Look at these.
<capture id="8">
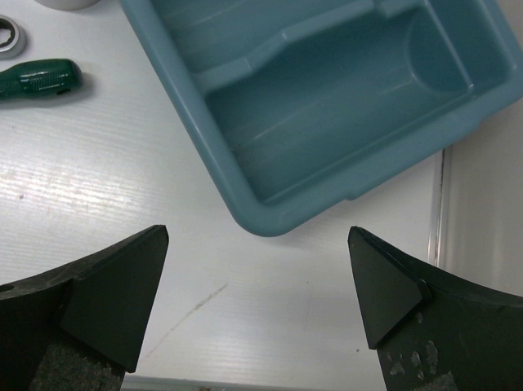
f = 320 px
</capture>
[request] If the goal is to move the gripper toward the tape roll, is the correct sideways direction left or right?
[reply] left
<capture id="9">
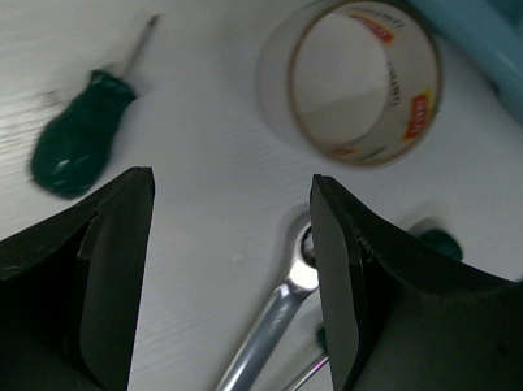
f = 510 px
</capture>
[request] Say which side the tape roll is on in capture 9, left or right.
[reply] right
